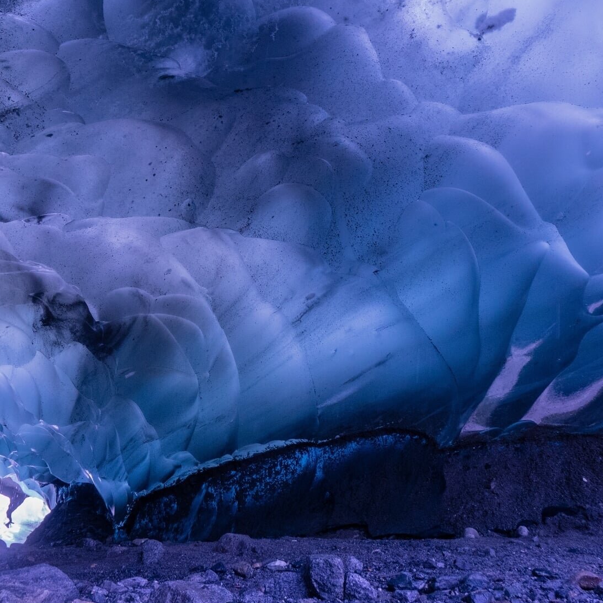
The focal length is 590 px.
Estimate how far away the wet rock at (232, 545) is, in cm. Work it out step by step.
Edges: (216, 542), (253, 546)
Real span ≈ 20.8 cm
Apparent span = √((253 − 216)² + (546 − 542)²) = 37 px
Distance = focal length × real span / apparent span = 590 × 20.8 / 37 = 331.7 cm
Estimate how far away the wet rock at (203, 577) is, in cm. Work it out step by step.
Edges: (187, 580), (218, 574)
Real span ≈ 14.6 cm
Apparent span = √((218 − 187)² + (580 − 574)²) = 32 px
Distance = focal length × real span / apparent span = 590 × 14.6 / 32 = 269.2 cm
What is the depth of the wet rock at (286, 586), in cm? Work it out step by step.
Edges: (261, 585), (305, 584)
Real span ≈ 18.9 cm
Apparent span = √((305 − 261)² + (585 − 584)²) = 44 px
Distance = focal length × real span / apparent span = 590 × 18.9 / 44 = 253.4 cm
